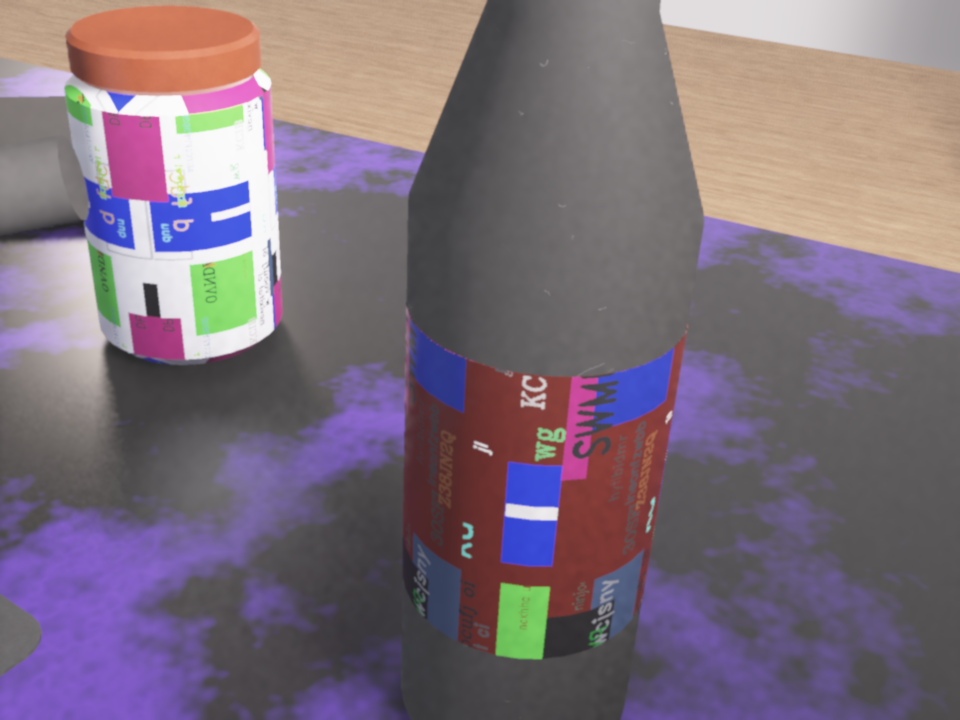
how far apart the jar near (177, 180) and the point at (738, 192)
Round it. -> 113 inches
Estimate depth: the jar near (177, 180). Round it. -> 15 inches
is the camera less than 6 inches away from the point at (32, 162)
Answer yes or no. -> No
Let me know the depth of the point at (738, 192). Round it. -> 122 inches
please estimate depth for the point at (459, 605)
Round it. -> 10 inches
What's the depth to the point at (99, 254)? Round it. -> 16 inches
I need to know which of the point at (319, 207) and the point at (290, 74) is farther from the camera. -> The point at (290, 74)
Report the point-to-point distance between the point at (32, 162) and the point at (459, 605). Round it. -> 6 inches
